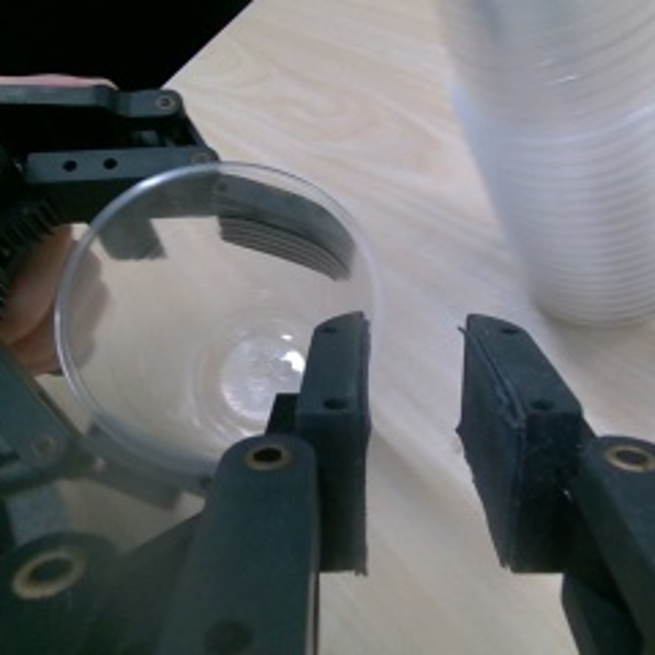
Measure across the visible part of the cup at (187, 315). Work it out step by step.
True span ≈ 7.5 cm
Edges: (89, 409), (320, 189)
Span in the image = √((320 - 89)² + (409 - 189)²) = 319 px
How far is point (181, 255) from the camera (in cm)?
15.7
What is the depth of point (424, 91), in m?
0.327
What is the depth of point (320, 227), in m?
0.151
